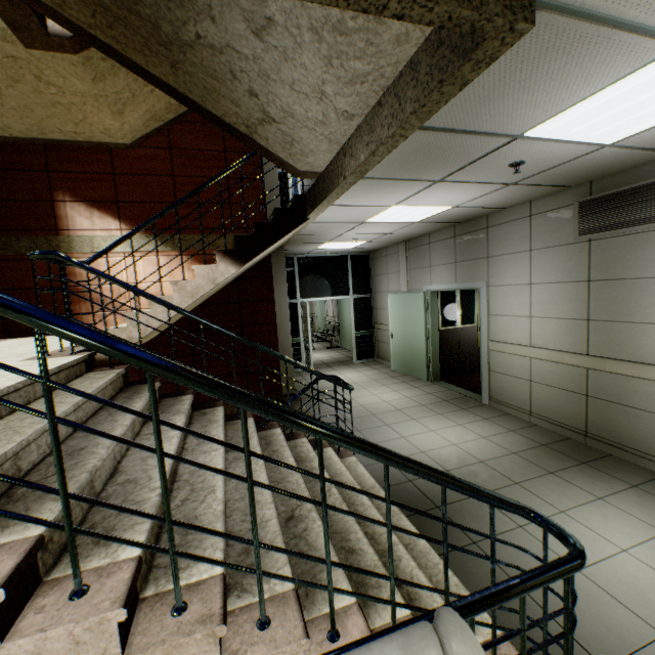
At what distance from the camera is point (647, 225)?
344 cm

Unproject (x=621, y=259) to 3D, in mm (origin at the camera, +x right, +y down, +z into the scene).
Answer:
(3329, -770, 3705)

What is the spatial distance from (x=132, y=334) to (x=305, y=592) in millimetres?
3415

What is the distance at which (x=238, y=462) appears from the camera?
263 centimetres

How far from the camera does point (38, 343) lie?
101 centimetres

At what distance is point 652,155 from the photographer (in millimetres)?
3172

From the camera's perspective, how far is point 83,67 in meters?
3.92

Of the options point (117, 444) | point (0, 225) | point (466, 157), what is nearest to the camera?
point (117, 444)

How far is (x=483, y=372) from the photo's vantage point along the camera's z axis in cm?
586

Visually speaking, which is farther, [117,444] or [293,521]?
[293,521]

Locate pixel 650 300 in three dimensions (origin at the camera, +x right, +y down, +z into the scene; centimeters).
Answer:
(344, -29, 349)

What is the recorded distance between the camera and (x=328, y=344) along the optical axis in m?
13.9

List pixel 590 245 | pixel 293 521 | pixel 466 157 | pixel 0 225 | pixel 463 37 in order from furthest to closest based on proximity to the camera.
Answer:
pixel 0 225, pixel 590 245, pixel 466 157, pixel 293 521, pixel 463 37

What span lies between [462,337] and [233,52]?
7097mm

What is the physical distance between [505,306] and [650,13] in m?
4.27

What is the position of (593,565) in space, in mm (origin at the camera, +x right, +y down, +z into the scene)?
(2007, 1798, 2475)

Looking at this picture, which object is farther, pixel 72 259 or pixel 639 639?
pixel 72 259

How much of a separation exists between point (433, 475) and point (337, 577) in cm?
80

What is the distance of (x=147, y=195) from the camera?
620cm

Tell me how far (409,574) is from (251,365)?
17.9 feet

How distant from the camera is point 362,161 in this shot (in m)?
2.63

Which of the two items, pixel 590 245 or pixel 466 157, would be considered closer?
pixel 466 157

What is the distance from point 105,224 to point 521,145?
6600mm
